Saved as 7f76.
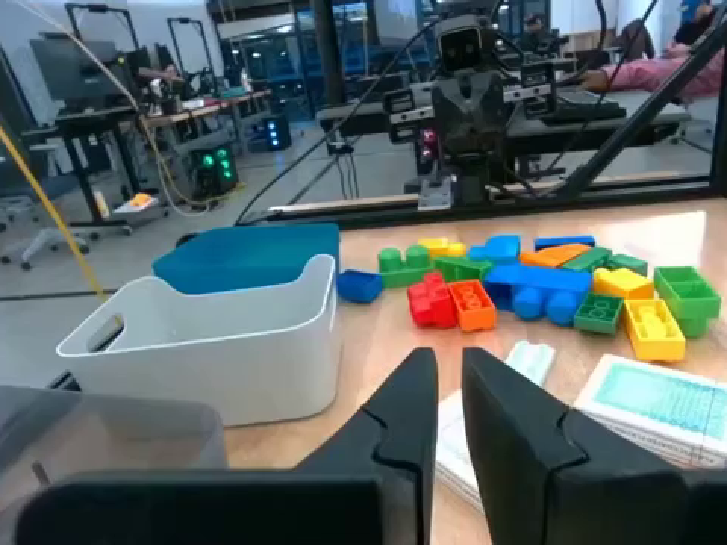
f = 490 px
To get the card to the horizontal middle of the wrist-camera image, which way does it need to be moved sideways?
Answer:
left
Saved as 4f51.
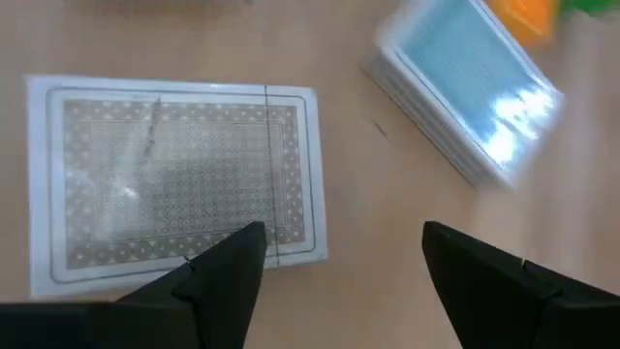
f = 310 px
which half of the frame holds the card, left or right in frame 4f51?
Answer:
left
